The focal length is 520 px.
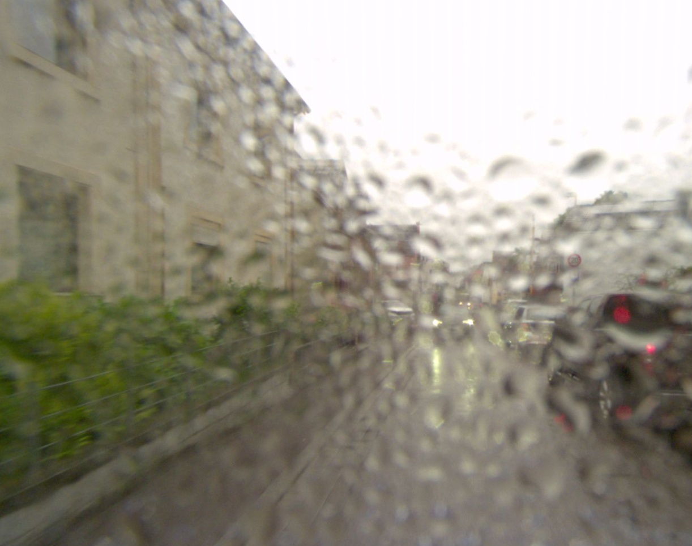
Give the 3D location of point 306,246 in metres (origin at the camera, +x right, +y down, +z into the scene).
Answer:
(-1.16, -0.85, 18.39)

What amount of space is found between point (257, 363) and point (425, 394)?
2939 mm

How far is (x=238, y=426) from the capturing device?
6.02 m

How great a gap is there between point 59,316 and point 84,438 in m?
1.01

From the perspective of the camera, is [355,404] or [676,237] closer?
[355,404]

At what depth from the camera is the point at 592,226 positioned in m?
27.4

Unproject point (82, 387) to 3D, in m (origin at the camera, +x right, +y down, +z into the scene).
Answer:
(-1.95, 0.89, 4.33)

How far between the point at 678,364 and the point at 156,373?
5.25 m

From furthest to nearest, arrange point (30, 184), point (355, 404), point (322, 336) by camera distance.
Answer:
point (322, 336)
point (355, 404)
point (30, 184)

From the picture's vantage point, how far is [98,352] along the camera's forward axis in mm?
4293

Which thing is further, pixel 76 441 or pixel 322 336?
pixel 322 336

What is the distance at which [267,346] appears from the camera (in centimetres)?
832

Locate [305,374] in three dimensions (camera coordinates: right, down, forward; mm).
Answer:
(-630, 1823, 9313)

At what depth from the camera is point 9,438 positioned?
11.7 ft

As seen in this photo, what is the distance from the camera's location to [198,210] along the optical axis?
9.97m

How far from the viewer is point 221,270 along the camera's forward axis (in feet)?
35.1

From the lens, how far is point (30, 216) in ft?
23.7

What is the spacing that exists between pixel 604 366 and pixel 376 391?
14.8ft

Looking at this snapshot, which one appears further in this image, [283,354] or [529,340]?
[529,340]

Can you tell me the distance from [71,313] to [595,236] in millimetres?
27014

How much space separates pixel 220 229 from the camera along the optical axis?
1068 centimetres

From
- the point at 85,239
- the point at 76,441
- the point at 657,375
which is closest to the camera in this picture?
the point at 76,441

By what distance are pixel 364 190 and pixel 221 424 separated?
1998 centimetres
